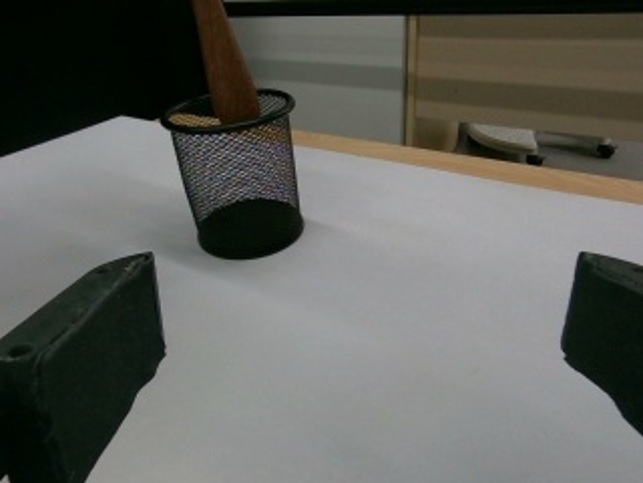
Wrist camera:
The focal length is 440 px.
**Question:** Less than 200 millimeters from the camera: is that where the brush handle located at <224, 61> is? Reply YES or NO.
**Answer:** NO

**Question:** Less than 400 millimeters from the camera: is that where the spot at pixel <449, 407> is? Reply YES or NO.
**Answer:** YES

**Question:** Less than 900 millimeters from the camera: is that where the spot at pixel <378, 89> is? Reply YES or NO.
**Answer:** NO

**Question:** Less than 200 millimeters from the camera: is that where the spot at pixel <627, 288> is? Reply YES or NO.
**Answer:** YES

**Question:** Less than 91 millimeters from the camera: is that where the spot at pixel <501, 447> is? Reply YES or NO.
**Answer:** NO

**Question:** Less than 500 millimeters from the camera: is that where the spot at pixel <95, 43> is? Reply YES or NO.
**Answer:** NO

